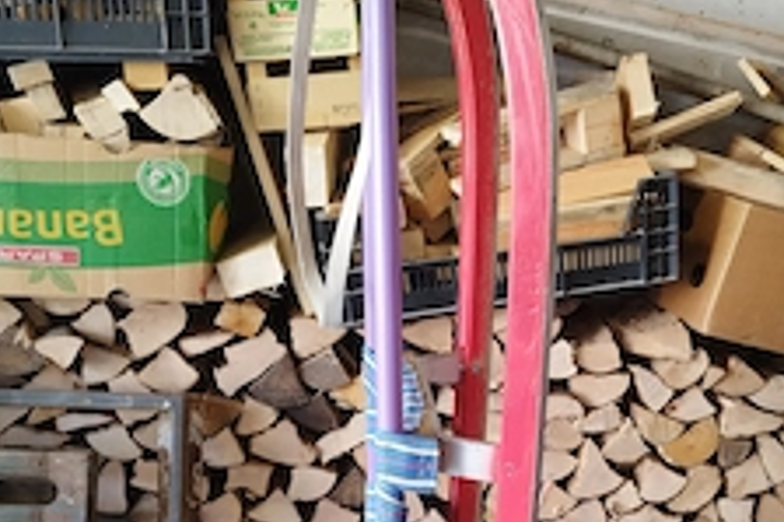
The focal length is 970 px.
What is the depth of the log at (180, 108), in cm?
169.7
